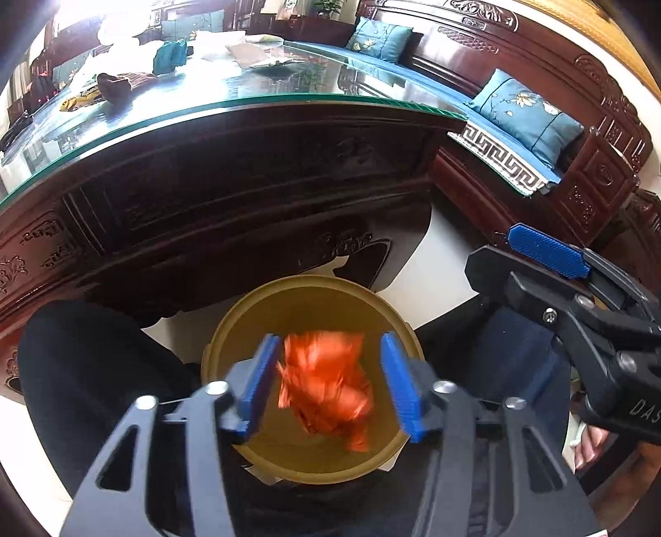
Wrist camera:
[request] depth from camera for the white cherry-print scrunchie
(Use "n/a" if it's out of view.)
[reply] n/a
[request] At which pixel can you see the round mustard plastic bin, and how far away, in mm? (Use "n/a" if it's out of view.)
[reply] (x=248, y=314), 333 millimetres
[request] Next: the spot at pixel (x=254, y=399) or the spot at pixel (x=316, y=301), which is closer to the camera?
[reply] the spot at pixel (x=254, y=399)
